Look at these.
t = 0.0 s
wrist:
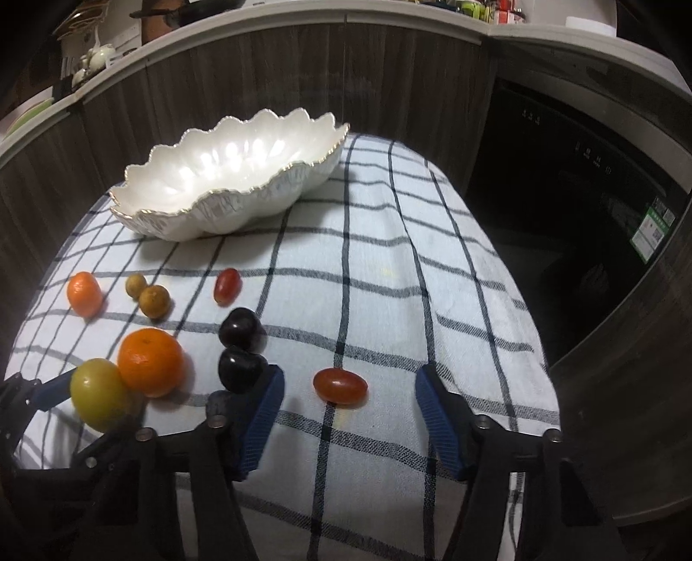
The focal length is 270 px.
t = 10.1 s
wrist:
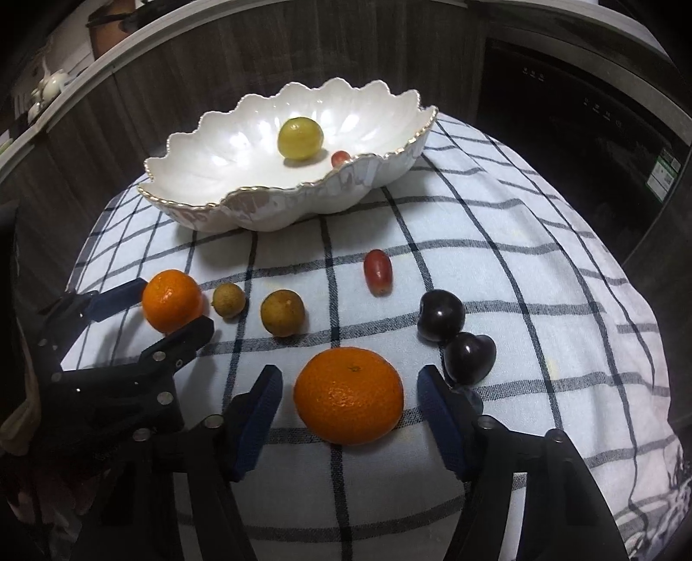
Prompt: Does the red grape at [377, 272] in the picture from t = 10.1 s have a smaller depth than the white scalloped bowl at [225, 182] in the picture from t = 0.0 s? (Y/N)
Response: Y

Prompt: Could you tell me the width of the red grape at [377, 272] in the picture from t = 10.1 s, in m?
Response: 0.017

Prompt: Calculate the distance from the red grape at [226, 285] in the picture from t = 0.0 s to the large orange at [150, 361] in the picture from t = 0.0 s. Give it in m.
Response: 0.081

